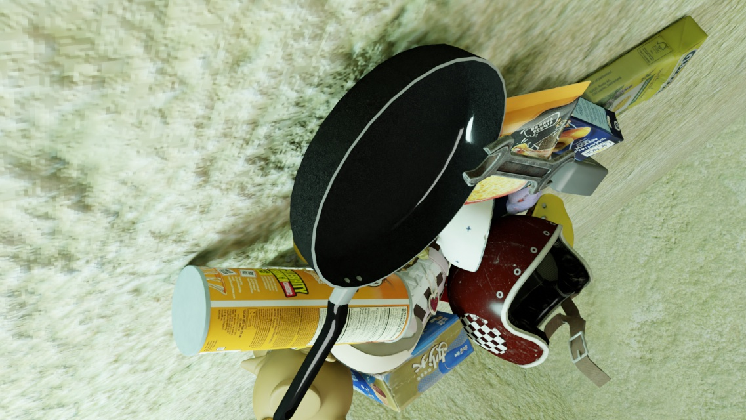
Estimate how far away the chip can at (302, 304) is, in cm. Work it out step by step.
Opposite edges: (170, 310), (410, 310)
Actual size across the view: about 22.5 cm
Size in pixels = 410 - 170 = 240 px
Focal length: about 600 px
Distance = focal length * actual size / size in pixels = 600 * 22.5 / 240 = 56.2 cm
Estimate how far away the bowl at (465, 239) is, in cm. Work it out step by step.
Opposite edges: (489, 199), (466, 270)
Actual size across the view: about 10.2 cm
Size in pixels = sqrt((489 - 466)^2 + (270 - 199)^2) = 75 px
Distance = focal length * actual size / size in pixels = 600 * 10.2 / 75 = 81.6 cm
